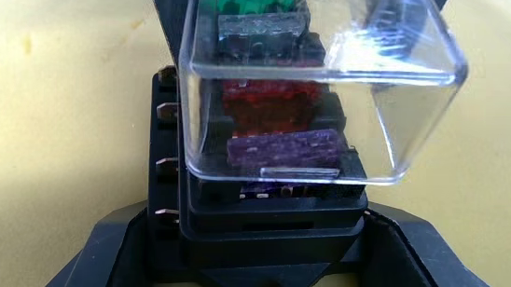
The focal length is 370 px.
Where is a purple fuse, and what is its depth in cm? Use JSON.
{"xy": [317, 147], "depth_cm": 6.4}
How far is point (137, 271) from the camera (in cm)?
7.6
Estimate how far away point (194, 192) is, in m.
0.07
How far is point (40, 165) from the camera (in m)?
0.11
